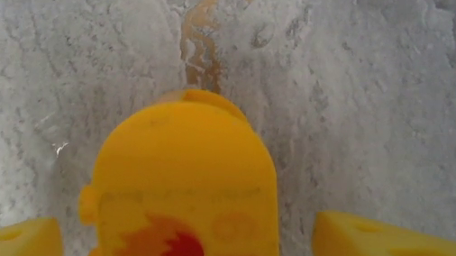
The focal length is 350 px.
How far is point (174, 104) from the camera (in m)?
0.072
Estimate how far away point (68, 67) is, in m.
0.103
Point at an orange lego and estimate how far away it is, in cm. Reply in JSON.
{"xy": [179, 199], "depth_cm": 7.1}
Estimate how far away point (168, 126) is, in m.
0.071
